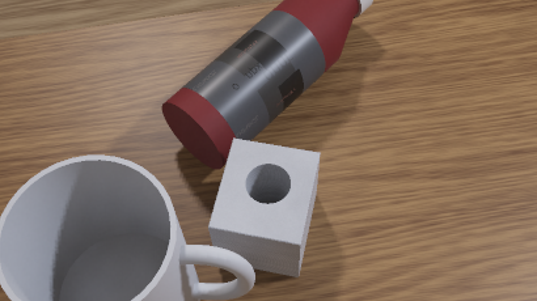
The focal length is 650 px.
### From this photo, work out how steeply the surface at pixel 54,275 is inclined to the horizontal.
90°

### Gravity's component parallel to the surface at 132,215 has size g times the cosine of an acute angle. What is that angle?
0°

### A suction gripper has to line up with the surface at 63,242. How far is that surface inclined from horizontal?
90°

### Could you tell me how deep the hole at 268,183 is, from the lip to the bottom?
0.05 m

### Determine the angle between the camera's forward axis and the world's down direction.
31°

